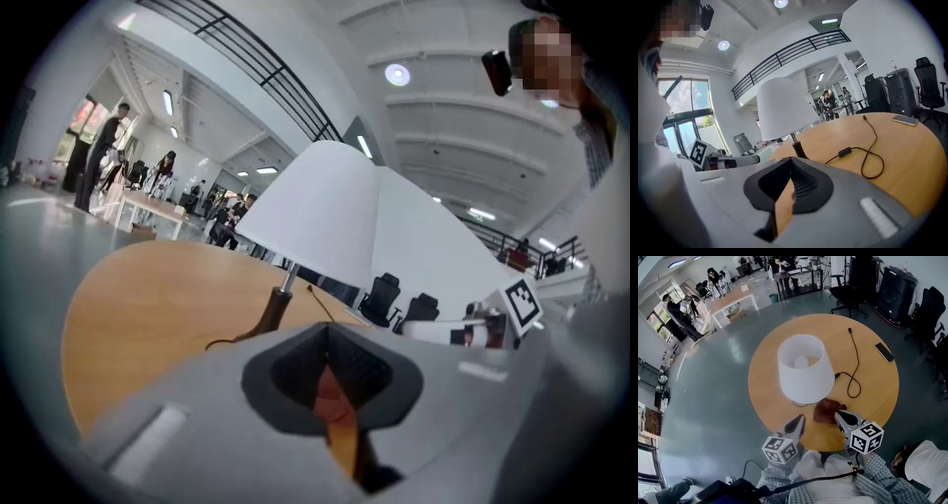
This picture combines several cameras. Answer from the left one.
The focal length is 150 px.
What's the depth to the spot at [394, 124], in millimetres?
Looks like 3390 mm.
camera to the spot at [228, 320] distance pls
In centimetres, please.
The depth is 26.1 cm.
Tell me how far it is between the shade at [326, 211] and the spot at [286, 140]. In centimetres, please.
Looks like 284.7 cm.
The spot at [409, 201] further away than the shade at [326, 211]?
Yes
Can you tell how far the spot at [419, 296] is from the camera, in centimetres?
The camera is 210.2 cm from the spot at [419, 296].
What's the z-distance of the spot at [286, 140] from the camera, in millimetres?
Depth: 2182 mm.
